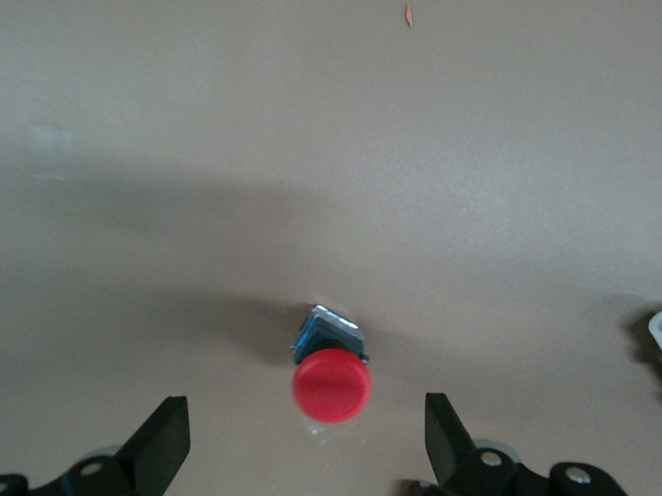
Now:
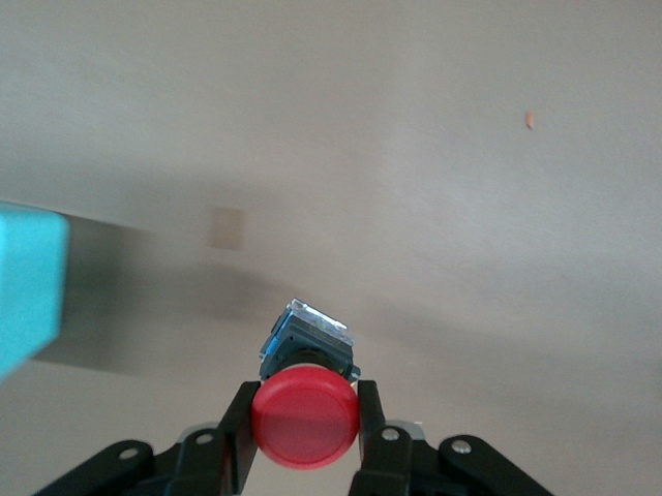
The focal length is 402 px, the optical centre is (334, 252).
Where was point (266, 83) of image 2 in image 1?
out of view
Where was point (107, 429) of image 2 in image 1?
out of view
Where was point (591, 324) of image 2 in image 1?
[496, 264]
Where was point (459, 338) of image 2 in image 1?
[339, 281]
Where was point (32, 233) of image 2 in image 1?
out of view
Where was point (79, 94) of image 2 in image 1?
out of view
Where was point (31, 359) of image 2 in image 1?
out of view
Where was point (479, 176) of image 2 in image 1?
[350, 84]
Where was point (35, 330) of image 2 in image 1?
out of view
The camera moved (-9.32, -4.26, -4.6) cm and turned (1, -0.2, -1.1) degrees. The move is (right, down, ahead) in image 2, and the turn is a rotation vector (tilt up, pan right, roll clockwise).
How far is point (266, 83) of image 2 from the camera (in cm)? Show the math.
Same point in image 1: out of view, so can't triangulate
Depth by eye ≈ 27.6 cm
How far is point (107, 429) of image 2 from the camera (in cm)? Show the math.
Same point in image 1: out of view, so can't triangulate
Depth by eye ≈ 30.7 cm
